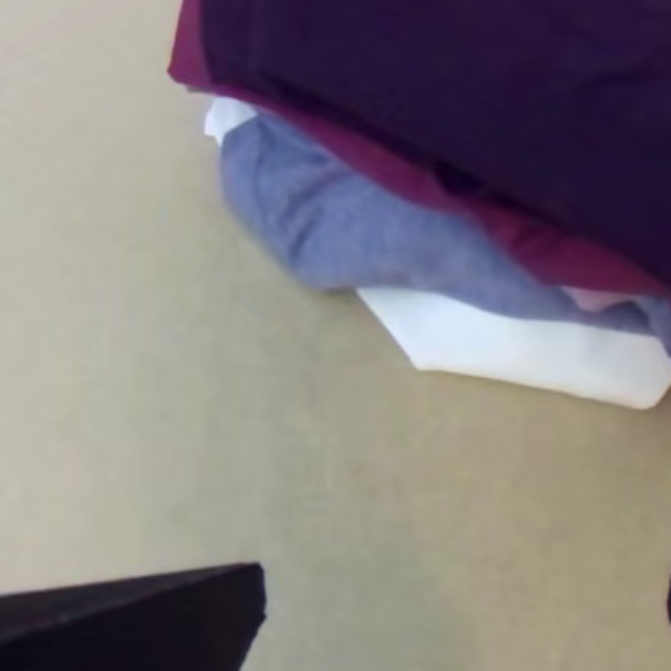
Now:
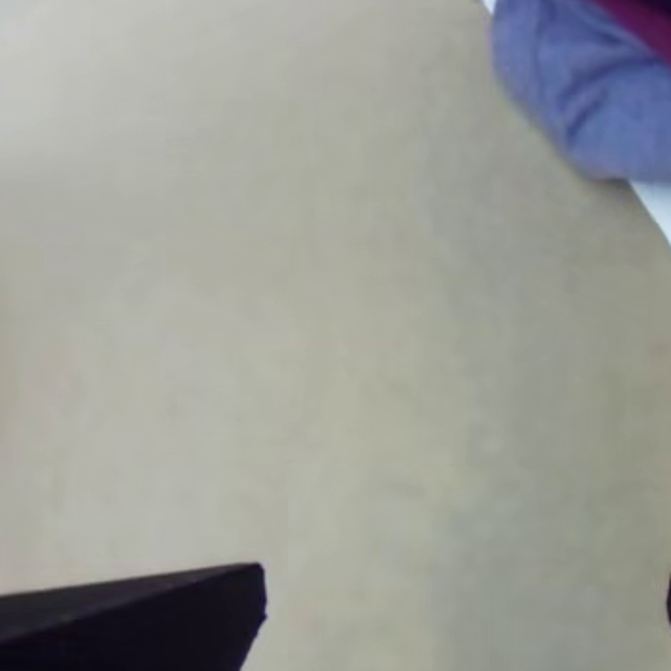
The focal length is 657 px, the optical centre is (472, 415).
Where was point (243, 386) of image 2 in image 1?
[44, 532]
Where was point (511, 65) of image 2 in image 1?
[238, 198]
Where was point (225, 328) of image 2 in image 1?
[22, 480]
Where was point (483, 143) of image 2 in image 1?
[222, 275]
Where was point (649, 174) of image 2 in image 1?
[362, 279]
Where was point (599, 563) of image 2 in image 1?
[384, 644]
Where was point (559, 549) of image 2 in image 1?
[344, 639]
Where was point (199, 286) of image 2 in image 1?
out of view
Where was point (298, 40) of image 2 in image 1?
[60, 198]
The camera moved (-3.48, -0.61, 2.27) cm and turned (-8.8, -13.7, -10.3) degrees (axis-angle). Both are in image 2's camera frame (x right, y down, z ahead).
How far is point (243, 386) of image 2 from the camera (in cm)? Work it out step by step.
Same point in image 1: (44, 532)
Lens distortion: too large to triangulate
Estimated depth ≈ 26.8 cm
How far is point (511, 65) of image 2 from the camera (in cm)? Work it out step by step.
Same point in image 1: (238, 198)
Lens distortion: too large to triangulate
Estimated depth ≈ 24.8 cm
